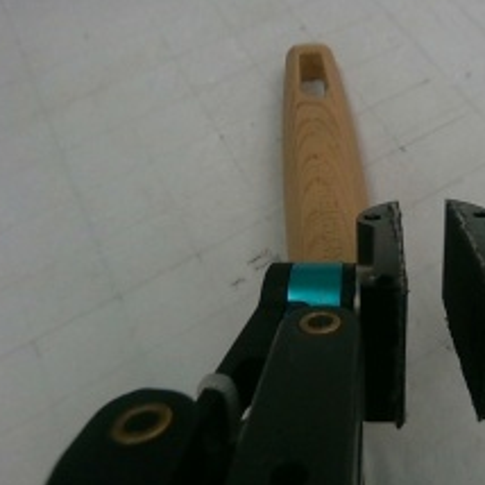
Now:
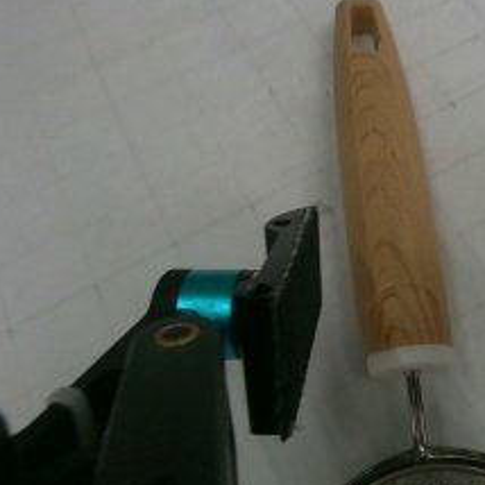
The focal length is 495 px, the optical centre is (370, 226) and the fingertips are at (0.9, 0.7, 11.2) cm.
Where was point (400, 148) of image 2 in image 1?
[343, 196]
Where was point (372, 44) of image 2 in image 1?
[323, 89]
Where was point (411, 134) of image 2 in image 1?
[356, 181]
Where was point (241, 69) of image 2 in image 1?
[192, 115]
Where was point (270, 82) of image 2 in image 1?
[221, 129]
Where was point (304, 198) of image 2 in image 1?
[251, 246]
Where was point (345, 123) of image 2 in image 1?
[290, 171]
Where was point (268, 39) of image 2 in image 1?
[220, 86]
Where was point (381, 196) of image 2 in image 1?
[323, 246]
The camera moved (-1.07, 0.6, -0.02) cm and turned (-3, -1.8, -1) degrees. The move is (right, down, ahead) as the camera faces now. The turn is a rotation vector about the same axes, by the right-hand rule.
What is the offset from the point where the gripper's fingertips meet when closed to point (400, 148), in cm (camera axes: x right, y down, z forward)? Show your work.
Match in image 1: (343, 196)
Lens distortion: small
Corrected for the turn = (343, 196) rotated by (3, 1.8, 1) degrees = (359, 170)
Disparity in x = 359 - 400 = -41 px
Pixels from centre = 359 - 370 = -11 px
Depth = (focal length * move right - pixels from centre * move ahead) / disparity = (495 * (-1.07) - (-11) * (-0.02)) / (-41) = (-529.65 - 0.22) / (-41) = -529.87 / (-41) = 12.9 cm
Right of the camera = (x - centre x) * depth / focal length = (400 - 370) * 12.9 / 495 = 0.8 cm
Down from the camera = (y - centre y) * depth / focal length = (148 - 226) * 12.9 / 495 = -2.0 cm
From the fingertips = (right, down, depth) - fingertips = (0.8, -2.0, 12.9) - (0.9, 0.7, 11.2) = (-0.1, -2.7, 1.7) cm
Between the fingers? no
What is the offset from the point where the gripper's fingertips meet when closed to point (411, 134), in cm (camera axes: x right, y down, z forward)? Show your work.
Match in image 1: (356, 181)
Lens distortion: small
Corrected for the turn = (356, 181) rotated by (3, 1.8, 1) degrees = (373, 155)
Disparity in x = 373 - 411 = -38 px
Pixels from centre = 373 - 370 = 3 px
Depth = (focal length * move right - pixels from centre * move ahead) / disparity = (495 * (-1.07) - 3 * (-0.02)) / (-38) = (-529.65 - (-0.06)) / (-38) = -529.59 / (-38) = 13.9 cm
Right of the camera = (x - centre x) * depth / focal length = (411 - 370) * 13.9 / 495 = 1.2 cm
Down from the camera = (y - centre y) * depth / focal length = (134 - 226) * 13.9 / 495 = -2.6 cm
From the fingertips = (right, down, depth) - fingertips = (1.2, -2.6, 13.9) - (0.9, 0.7, 11.2) = (0.3, -3.3, 2.7) cm
Between the fingers? no
